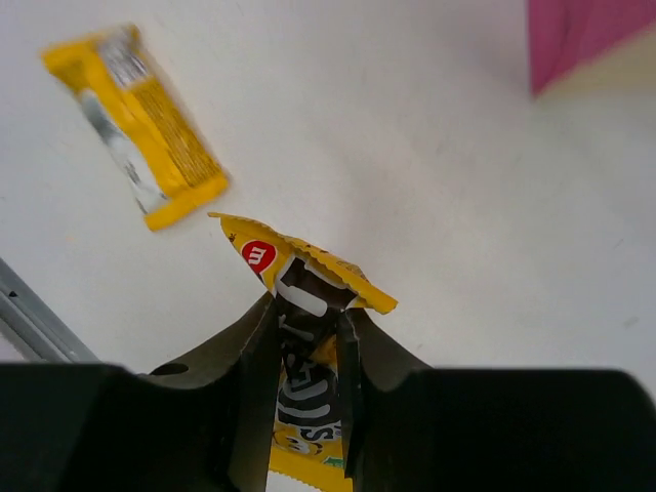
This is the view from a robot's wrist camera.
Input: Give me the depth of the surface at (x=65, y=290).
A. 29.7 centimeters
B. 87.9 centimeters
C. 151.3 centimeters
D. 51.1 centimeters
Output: A
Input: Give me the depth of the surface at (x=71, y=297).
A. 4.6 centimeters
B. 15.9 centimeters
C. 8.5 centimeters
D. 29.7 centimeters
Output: D
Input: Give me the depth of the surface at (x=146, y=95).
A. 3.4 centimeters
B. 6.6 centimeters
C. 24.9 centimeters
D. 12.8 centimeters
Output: C
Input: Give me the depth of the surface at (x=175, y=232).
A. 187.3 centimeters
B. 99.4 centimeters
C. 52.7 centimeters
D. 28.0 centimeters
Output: D
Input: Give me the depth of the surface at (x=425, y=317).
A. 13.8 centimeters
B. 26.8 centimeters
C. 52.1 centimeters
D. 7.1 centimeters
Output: B
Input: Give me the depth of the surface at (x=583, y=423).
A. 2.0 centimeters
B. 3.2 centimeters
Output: B
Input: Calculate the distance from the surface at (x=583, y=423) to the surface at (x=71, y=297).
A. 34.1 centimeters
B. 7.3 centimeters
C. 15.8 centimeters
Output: A
